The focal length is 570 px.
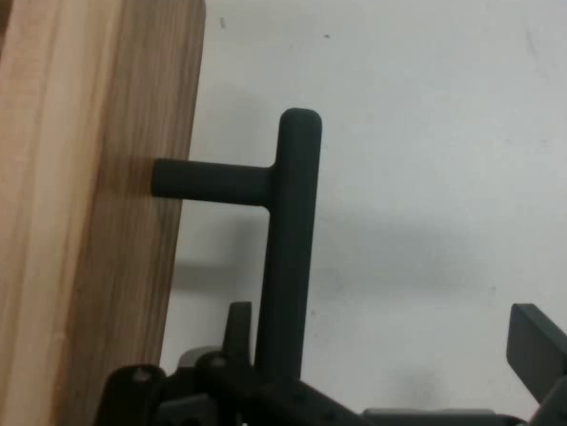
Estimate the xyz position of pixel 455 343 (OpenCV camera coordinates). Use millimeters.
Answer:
(76, 58, 256)

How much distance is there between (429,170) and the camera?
0.274m

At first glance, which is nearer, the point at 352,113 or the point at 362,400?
the point at 362,400

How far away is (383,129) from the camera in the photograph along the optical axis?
0.279 metres

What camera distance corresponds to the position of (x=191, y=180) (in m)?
0.180

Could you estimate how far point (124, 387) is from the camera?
0.116m

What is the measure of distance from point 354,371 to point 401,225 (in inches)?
2.74

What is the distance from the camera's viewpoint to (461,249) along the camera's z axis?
0.265m

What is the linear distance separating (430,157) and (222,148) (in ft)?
0.326

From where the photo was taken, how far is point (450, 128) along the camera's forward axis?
27.8cm

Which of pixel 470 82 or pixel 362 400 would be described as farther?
pixel 470 82

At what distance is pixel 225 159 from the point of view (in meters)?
0.276

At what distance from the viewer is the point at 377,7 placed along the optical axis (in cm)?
29.3

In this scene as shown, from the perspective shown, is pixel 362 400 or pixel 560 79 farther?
pixel 560 79

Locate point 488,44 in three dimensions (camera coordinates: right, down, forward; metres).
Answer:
(0.101, -0.083, 0.287)

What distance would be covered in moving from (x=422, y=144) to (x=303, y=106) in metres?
0.060

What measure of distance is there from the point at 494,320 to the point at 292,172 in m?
0.139
